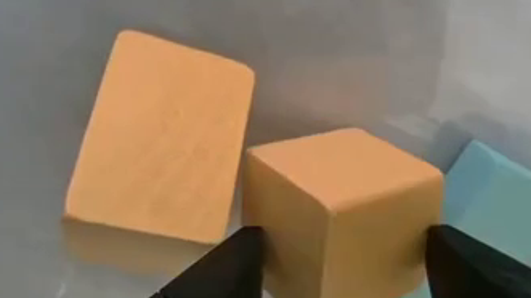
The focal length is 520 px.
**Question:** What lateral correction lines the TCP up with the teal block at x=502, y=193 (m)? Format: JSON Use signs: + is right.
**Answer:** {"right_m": 0.037}

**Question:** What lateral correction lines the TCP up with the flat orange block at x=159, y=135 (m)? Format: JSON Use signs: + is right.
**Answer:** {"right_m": -0.039}

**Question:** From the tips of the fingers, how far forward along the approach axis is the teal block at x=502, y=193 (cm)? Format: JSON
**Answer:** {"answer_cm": 2.2}

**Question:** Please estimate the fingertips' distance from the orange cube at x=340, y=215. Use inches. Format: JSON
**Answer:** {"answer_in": 0.8}

